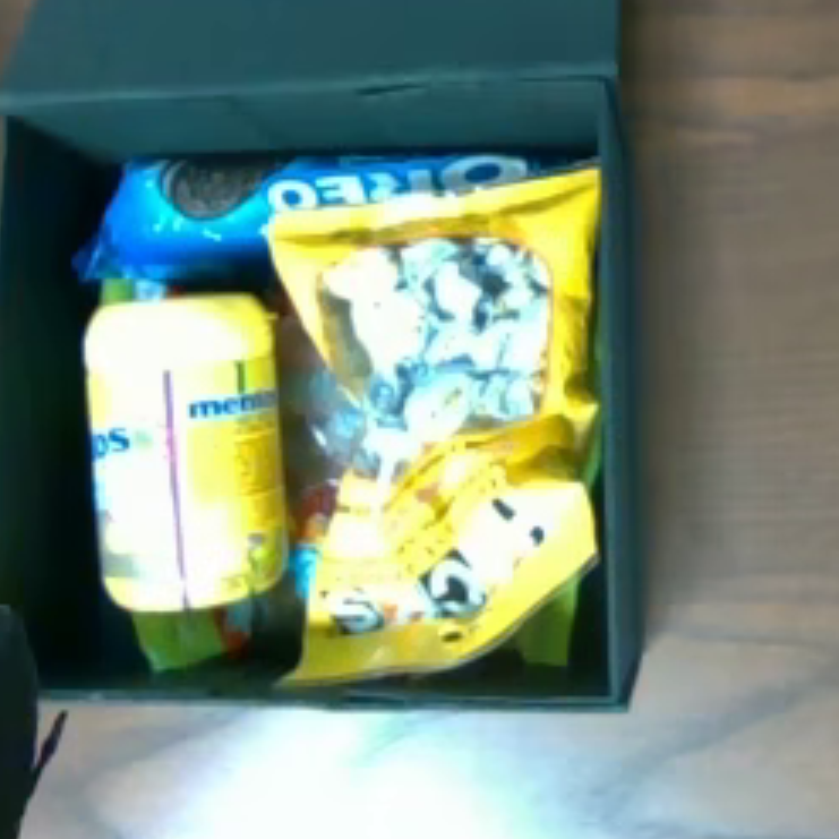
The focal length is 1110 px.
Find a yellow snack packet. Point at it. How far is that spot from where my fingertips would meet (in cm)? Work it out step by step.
Where the fingertips would meet: pixel (554, 692), depth ≈ 9.5 cm
Yellow snack packet: pixel (436, 280), depth ≈ 34.2 cm
Forward = object depth − fingertip depth = 34.2 − 9.5 = 24.7 cm
Right of the fingertips ≈ -3.7 cm
Down from the fingertips ≈ -3.7 cm
Distance = √(forward² + right² + down²) = √(24.7² + (-3.7)² + (-3.7)²) = 25.2 cm
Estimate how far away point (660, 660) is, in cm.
37.5
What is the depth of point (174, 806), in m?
0.387
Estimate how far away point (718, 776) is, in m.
0.367
